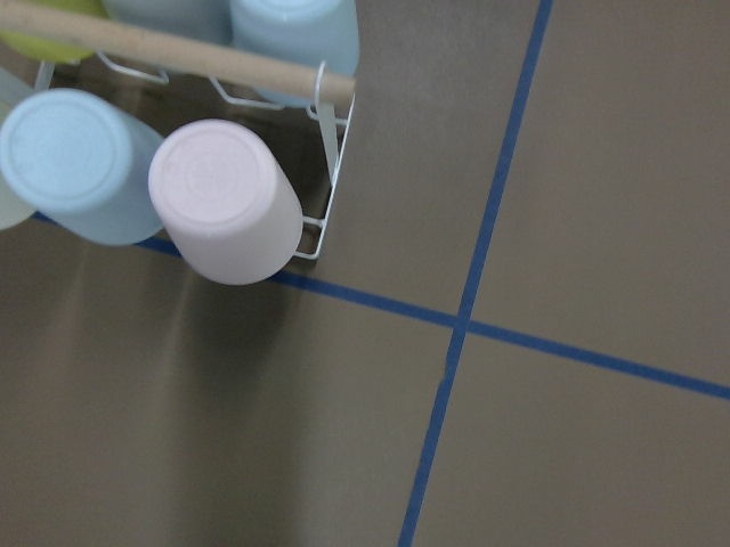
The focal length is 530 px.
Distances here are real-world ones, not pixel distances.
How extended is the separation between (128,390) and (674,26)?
19.40 inches

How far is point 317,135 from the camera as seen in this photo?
1.283 feet

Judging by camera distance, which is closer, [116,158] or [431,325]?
[116,158]

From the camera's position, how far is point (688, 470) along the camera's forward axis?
393mm

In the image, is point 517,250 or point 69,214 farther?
point 517,250

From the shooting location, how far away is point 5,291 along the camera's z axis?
38.5 cm

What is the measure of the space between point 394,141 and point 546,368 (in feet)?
0.668

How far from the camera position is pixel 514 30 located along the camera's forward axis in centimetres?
39.8

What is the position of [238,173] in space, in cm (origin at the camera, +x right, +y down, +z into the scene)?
(-5.6, -4.3, 23.1)

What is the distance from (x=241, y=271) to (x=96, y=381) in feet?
0.637

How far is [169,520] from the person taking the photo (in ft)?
1.256

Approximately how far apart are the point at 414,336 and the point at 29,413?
11.30 inches

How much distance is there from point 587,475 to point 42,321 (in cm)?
41.7

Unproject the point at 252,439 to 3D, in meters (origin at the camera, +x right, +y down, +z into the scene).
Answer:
(-0.083, 0.123, 0.386)

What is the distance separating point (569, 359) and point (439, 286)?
0.365 feet

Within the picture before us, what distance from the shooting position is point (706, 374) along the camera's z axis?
395 mm

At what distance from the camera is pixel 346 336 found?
390 millimetres

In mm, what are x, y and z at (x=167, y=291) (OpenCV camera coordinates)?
(-146, 14, 387)

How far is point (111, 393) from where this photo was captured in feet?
1.260

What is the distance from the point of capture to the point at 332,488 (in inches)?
15.22

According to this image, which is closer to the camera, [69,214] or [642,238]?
[69,214]
